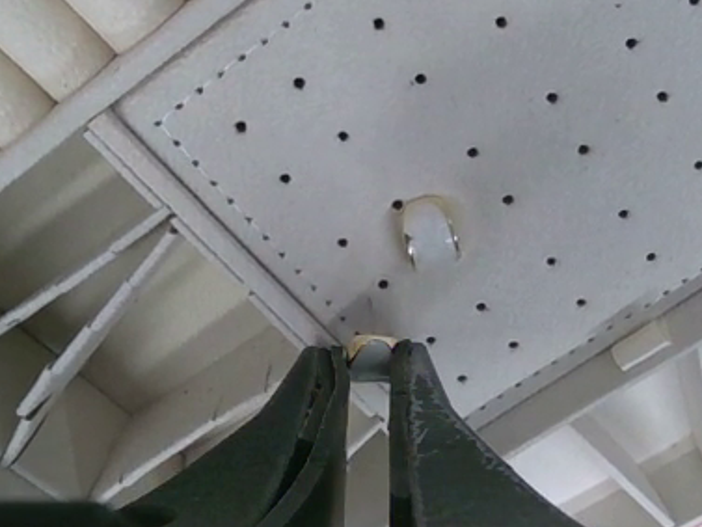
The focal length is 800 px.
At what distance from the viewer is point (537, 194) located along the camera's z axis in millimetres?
143

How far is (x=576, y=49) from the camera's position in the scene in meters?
0.130

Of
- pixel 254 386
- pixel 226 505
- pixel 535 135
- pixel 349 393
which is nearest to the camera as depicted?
pixel 226 505

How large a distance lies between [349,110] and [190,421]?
0.074 metres

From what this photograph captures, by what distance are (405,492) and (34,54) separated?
3.65 inches

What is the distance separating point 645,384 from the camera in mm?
258

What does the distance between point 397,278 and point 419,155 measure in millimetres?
25

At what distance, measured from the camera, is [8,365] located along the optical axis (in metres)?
0.172

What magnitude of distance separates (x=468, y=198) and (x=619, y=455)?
0.155 m

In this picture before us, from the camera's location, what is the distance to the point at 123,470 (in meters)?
0.167

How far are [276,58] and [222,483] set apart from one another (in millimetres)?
70

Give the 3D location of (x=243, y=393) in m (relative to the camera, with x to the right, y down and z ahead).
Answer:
(-0.021, 0.026, 0.163)

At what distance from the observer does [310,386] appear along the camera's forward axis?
11.7cm

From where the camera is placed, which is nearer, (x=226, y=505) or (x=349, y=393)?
(x=226, y=505)

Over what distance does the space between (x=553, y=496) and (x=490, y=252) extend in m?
0.165

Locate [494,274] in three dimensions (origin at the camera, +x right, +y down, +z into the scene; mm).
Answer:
(27, 2, 151)

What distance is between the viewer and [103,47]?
0.431 feet

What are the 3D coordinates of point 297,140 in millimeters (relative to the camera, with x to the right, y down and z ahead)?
(-9, -21, 135)

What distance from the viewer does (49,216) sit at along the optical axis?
17.3cm

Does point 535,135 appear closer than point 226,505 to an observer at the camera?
No

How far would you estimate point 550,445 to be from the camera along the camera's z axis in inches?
10.55

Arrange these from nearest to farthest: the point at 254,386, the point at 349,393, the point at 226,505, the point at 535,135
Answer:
the point at 226,505 < the point at 349,393 < the point at 535,135 < the point at 254,386

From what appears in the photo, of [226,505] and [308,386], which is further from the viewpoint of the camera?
[308,386]
